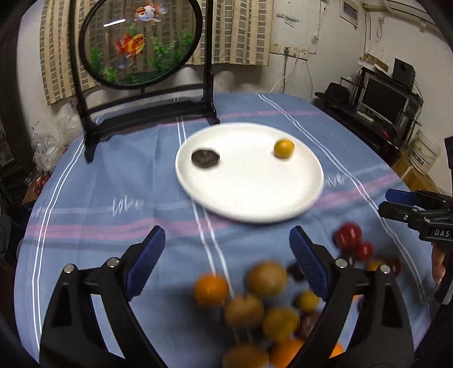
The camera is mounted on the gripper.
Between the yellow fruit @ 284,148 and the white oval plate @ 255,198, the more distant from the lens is the yellow fruit.
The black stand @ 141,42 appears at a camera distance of 26.9 cm.
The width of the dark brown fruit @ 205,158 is 4.8 cm.
